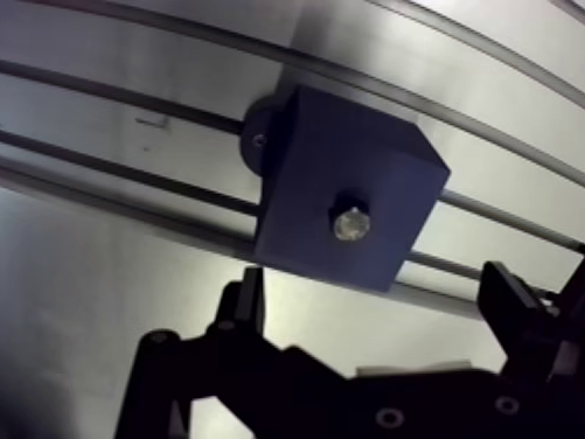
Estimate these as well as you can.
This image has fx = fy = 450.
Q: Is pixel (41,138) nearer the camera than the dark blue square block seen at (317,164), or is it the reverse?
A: dark blue square block seen at (317,164)
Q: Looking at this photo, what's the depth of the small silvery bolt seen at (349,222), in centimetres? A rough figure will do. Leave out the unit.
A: 20
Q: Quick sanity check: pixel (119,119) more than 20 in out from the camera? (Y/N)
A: N.
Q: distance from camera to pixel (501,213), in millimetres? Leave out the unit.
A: 294
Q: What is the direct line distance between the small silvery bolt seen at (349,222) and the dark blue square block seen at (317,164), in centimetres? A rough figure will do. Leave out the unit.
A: 3
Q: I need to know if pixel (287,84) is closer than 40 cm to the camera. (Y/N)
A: Y.
